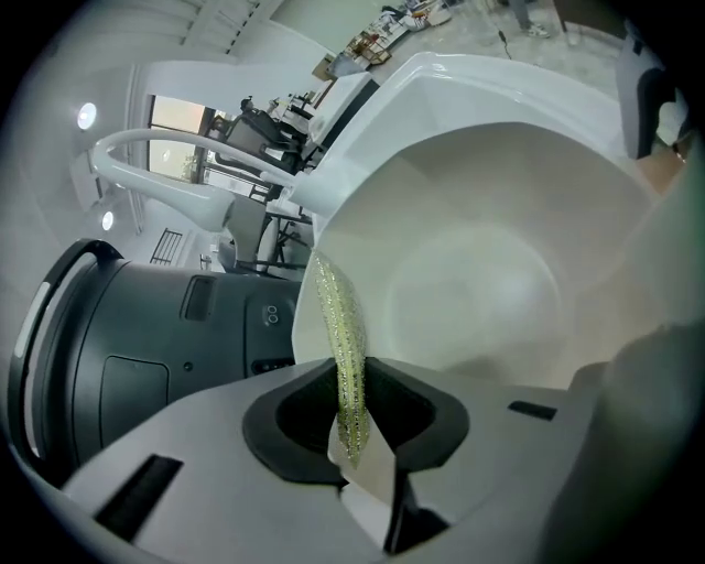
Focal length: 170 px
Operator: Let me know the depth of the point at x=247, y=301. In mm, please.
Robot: 341
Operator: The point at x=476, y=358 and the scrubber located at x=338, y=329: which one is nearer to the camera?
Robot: scrubber located at x=338, y=329
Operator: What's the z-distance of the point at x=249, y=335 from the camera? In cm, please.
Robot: 29.2
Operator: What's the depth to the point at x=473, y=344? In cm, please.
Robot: 13.8
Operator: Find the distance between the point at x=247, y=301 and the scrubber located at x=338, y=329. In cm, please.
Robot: 32.7
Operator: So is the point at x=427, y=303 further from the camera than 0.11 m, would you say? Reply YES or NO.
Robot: YES.
